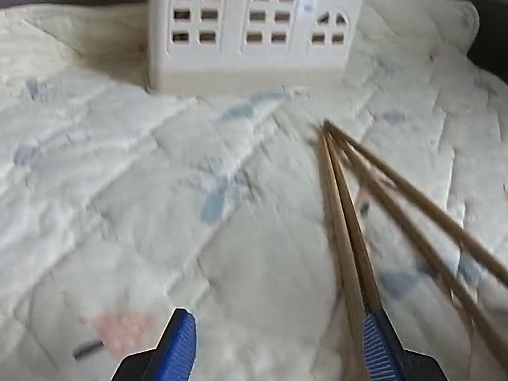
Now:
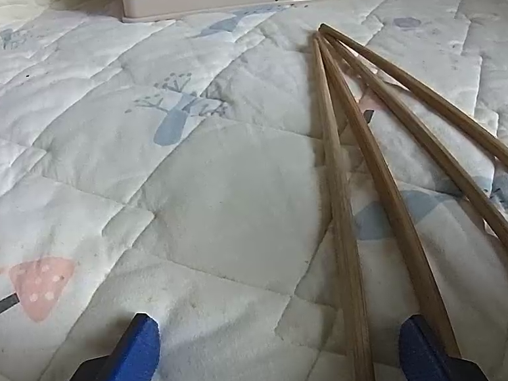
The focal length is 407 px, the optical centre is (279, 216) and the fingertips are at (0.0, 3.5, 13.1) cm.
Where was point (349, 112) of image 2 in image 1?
[348, 203]
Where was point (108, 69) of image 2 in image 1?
[143, 142]
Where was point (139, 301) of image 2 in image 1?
[207, 348]
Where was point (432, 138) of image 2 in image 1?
[415, 228]
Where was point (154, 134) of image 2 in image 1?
[200, 213]
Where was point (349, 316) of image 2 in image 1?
[360, 360]
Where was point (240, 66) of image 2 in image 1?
[262, 155]
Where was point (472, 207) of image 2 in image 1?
[443, 282]
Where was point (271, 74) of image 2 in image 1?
[287, 166]
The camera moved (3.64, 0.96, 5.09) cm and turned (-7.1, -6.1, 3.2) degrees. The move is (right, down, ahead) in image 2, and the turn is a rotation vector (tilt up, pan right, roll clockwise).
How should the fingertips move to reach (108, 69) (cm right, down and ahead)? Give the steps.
Same point in image 1: (143, 142)
Lens distortion: too large to triangulate
Depth: about 22.2 cm
Right of the camera: about -10.6 cm
Down from the camera: about -9.0 cm
From the fingertips = (right, down, depth) - fingertips = (-10.6, -9.0, 22.2) - (0.0, 3.5, 13.1) = (-10.6, -12.5, 9.1) cm
Would the fingertips close on that exact spot? no
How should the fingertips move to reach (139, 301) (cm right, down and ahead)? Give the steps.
Same point in image 1: (207, 348)
Lens distortion: small
Corrected for the turn = (207, 348) rotated by (7.1, 6.1, -3.2) degrees = (258, 295)
Disparity in x = 258 - 139 = 119 px
Pixels from centre = 258 - 279 = -21 px
Depth = (focal length * move right - pixels from centre * move ahead) / disparity = (407 * 3.64 - (-21) * 5.09) / 119 = (1481.48 - (-106.89)) / 119 = 1588.37 / 119 = 13.3 cm
Right of the camera: about -4.9 cm
Down from the camera: about 3.0 cm
From the fingertips = (right, down, depth) - fingertips = (-4.9, 3.0, 13.3) - (0.0, 3.5, 13.1) = (-4.9, -0.5, 0.2) cm
Would the fingertips close on that exact spot? maybe
